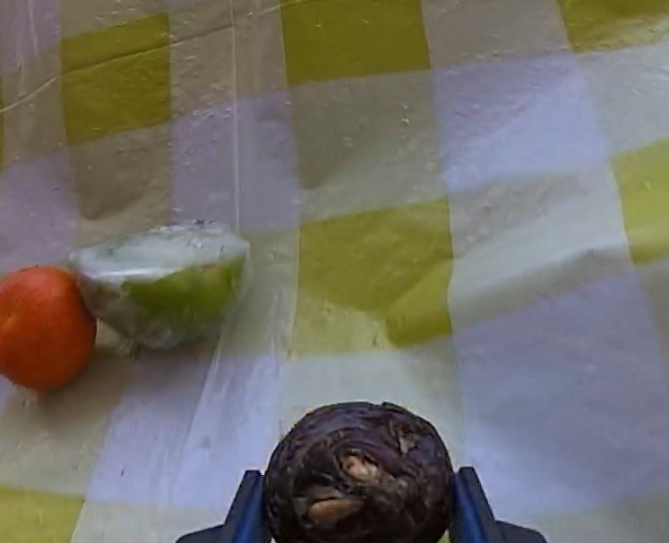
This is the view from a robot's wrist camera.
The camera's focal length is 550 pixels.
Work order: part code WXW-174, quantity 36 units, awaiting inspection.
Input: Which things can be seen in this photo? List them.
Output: Orange fruit, plastic-wrapped green item, dark round vegetable, gripper jaws, checked tablecloth
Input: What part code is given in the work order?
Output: WXW-174
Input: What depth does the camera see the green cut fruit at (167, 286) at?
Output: ~16.7 centimeters.
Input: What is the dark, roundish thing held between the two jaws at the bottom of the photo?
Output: A dark purple-brown bulb or root vegetable, possibly a beet
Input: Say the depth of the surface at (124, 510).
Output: ~14.5 centimeters.
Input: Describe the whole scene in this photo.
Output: A gripper with dark blue jaws holds a dark, round vegetable above a wrinkled tablecloth with yellow-green, white and greyish checks. On the left, a round orange fruit sits beside a green piece of produce wrapped in clear plastic.
